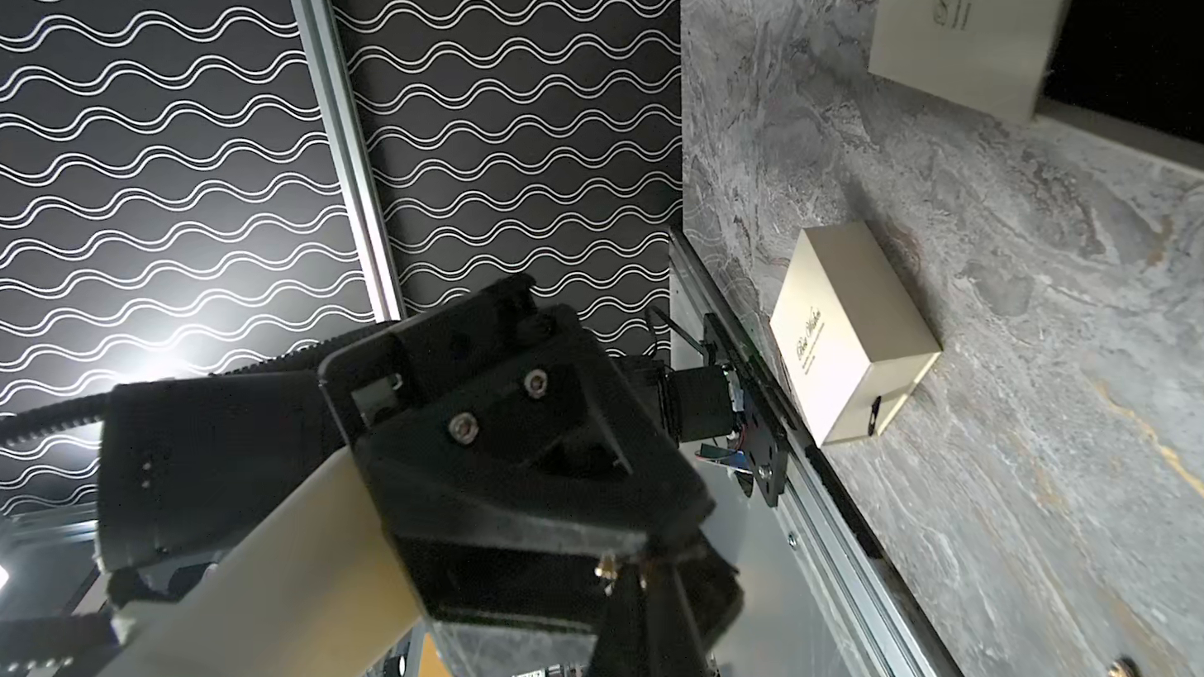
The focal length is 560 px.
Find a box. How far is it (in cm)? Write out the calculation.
Position in the image: (854, 340)
Edge pixels: (809, 229), (888, 423)
Apparent size = sqrt((888 - 809)**2 + (423 - 229)**2) = 209 px
True size ~ 10.1 cm
Depth = focal length * true size / apparent size = 560 * 10.1 / 209 = 27.1 cm
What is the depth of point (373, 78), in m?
0.63
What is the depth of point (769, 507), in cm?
48.9
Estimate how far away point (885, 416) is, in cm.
28.4
